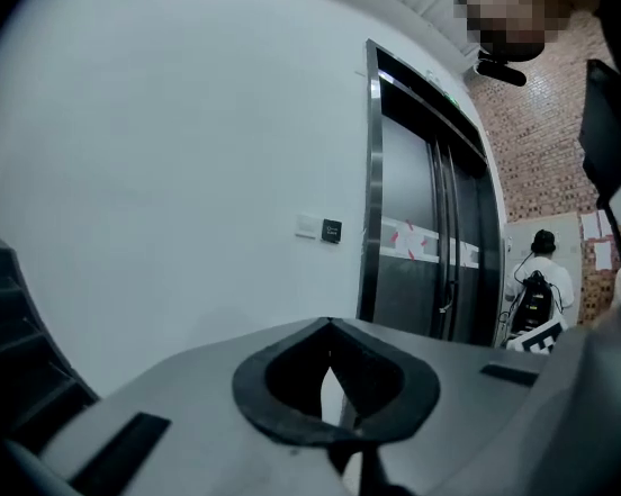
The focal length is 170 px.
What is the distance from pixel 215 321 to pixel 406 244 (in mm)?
1140

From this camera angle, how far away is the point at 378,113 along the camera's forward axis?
0.79m

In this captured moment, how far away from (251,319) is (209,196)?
0.47 m

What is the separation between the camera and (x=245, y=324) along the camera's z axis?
0.58 metres

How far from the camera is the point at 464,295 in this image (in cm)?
123.3

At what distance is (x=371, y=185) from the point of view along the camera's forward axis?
733mm

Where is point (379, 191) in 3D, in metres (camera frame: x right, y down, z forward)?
(0.328, -0.270, 0.742)

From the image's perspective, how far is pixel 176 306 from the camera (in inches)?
19.95

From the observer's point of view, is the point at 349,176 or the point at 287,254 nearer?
the point at 287,254

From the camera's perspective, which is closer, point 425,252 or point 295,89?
point 295,89

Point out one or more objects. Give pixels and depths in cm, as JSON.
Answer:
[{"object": "steel elevator door", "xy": [428, 246], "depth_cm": 110.6}, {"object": "small wall switch", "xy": [333, 231], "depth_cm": 69.6}]

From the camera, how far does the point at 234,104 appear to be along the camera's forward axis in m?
0.59

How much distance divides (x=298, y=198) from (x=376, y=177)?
0.40 m

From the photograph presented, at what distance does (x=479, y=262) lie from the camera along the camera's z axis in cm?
138.9

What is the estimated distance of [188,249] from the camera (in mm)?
537

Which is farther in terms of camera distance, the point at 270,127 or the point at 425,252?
the point at 425,252

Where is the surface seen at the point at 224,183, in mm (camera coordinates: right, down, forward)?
(-327, -237, 585)

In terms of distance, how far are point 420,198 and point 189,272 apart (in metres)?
1.47
